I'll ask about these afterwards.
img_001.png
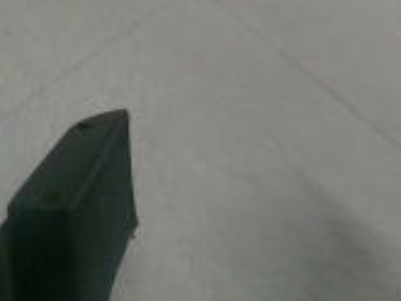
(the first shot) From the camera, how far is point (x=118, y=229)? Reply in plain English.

92mm from the camera.

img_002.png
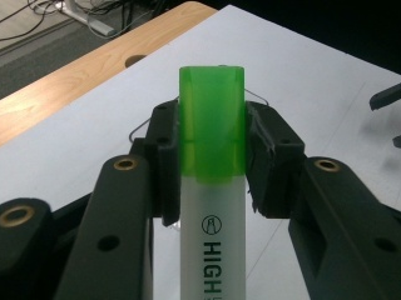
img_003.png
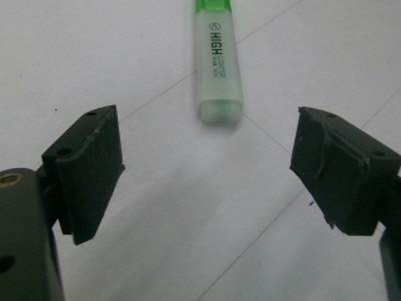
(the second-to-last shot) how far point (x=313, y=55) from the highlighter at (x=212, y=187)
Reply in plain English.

Just about 474mm.

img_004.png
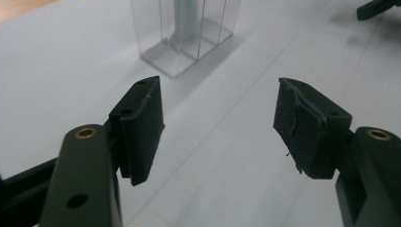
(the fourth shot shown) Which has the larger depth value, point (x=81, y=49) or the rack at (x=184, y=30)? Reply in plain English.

point (x=81, y=49)

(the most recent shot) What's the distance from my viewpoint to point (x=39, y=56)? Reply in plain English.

Estimated at 257mm.

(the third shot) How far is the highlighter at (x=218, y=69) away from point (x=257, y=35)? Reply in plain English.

The distance is about 55mm.

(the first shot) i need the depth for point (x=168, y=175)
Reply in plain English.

It's about 137mm away.

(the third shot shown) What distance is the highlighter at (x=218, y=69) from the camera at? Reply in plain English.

Approximately 155mm.

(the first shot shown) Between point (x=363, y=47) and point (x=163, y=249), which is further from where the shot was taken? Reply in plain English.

Point (x=363, y=47) sits farther back.

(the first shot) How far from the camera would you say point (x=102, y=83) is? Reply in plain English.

It's 148mm away.

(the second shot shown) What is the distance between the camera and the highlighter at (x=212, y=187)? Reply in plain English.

Its depth is about 85mm.

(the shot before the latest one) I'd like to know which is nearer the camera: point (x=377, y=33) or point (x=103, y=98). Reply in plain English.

Point (x=103, y=98), by the look of it.

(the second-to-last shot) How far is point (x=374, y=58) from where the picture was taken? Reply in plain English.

Close to 183mm.

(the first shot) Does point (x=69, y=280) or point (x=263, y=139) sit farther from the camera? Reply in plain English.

The farther one is point (x=263, y=139).

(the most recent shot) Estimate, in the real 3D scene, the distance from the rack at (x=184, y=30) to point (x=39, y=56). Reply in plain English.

Best guess: 172mm.

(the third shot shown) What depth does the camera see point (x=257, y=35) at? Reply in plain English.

It's 188mm away.

